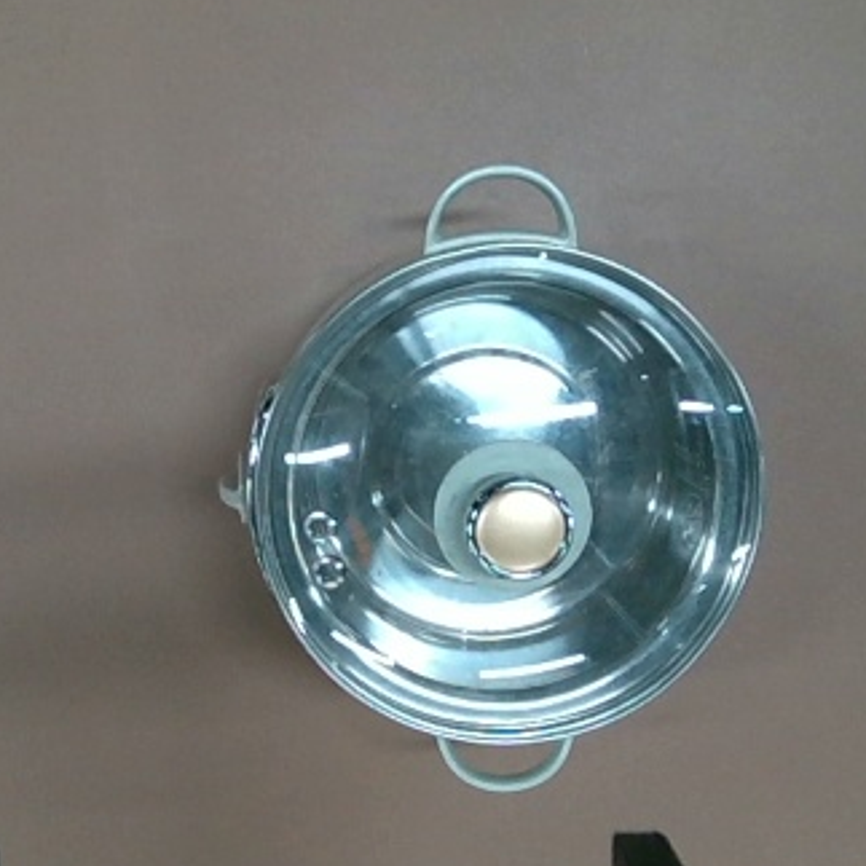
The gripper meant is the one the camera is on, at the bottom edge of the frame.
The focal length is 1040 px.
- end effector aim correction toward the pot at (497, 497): 2.6in to the right and 0.7in up
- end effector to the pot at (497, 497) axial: 11.3in
